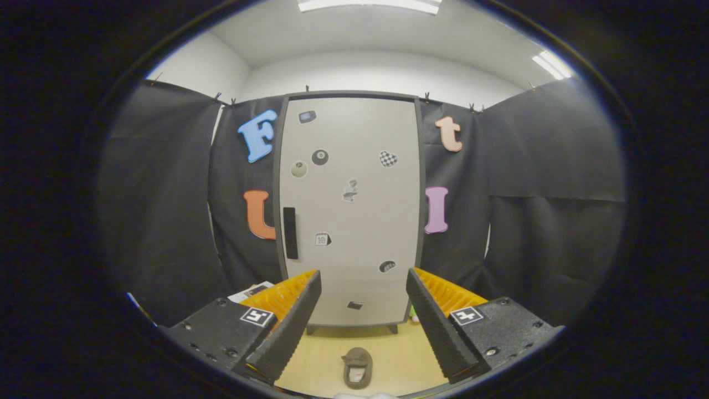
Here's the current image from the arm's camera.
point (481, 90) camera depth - 979 mm
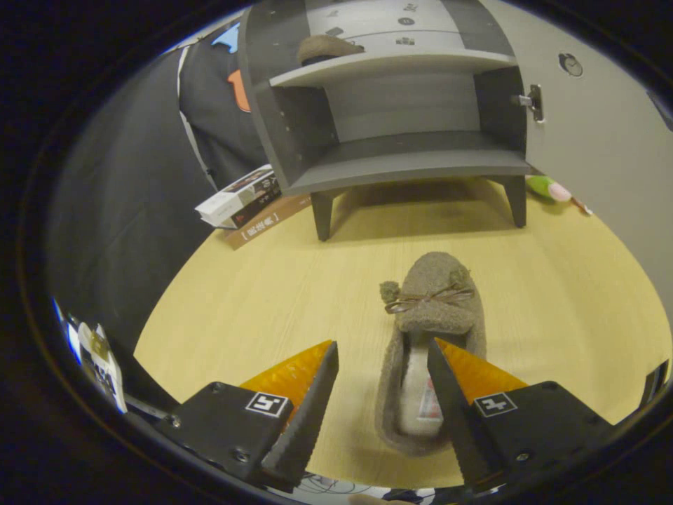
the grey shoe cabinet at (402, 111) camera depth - 394 mm
